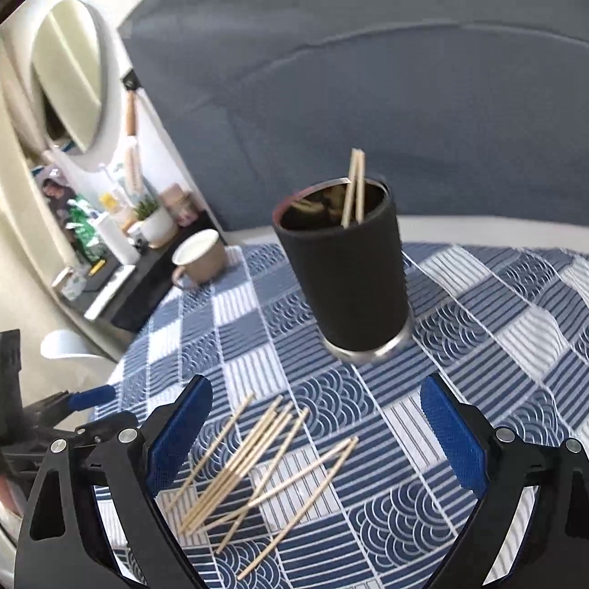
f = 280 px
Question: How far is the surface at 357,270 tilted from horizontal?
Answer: 89°

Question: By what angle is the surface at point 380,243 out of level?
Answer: 89°

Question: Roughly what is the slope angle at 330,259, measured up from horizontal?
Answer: 87°

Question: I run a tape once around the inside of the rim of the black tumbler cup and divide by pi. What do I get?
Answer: 4 in

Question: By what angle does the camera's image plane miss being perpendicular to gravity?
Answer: 50°

